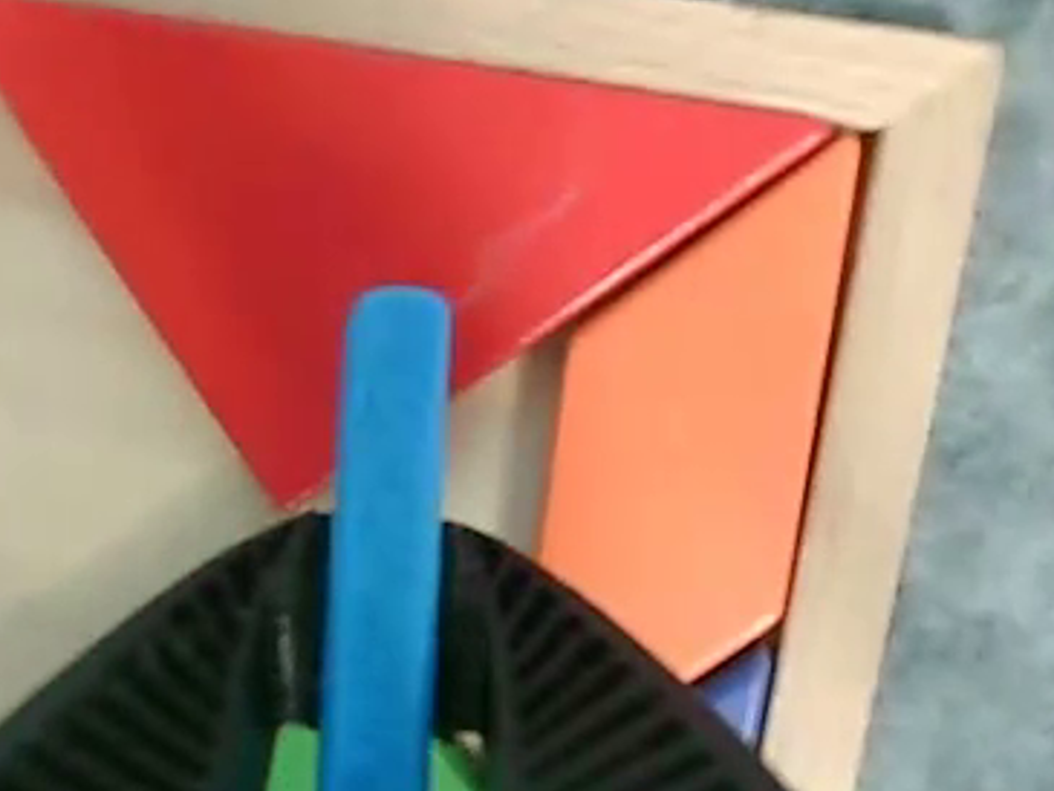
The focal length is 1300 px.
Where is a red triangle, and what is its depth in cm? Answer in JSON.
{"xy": [258, 177], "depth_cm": 13.7}
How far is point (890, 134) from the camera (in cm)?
12.8
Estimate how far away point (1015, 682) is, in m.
0.136
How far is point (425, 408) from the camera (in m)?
0.112
